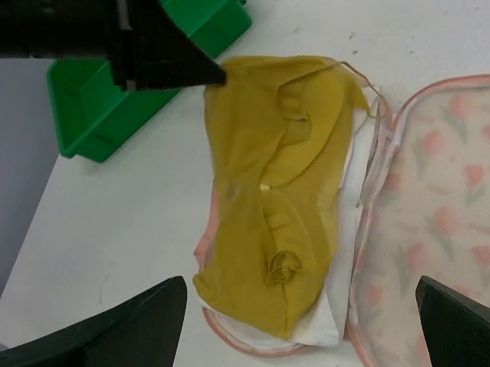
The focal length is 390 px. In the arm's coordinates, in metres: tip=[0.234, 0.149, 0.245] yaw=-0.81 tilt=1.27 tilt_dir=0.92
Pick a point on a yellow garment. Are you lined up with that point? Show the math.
Yellow garment: pixel (279, 118)
Spot straight below the gripper: (426, 331)
Gap right in the image ≈ -0.112 m
Gap up in the image ≈ 0.213 m
Image right, in the arm's axes = (cos(yaw), sin(yaw)) = (cos(-0.81), sin(-0.81)) = (0.689, -0.724)
Image up, in the arm's axes = (-sin(yaw), cos(yaw)) = (0.724, 0.689)
Move = gap right × image right + gap up × image up = -0.112 × (0.689, -0.724) + 0.213 × (0.724, 0.689) = (0.077, 0.228) m
Target = tip + move = (0.234, 0.149) + (0.077, 0.228) = (0.311, 0.377) m
Length of the move = √(0.077² + 0.228²) = 0.241 m
Lined up (within 0.02 m)? 0.241 ≥ 0.02, so no
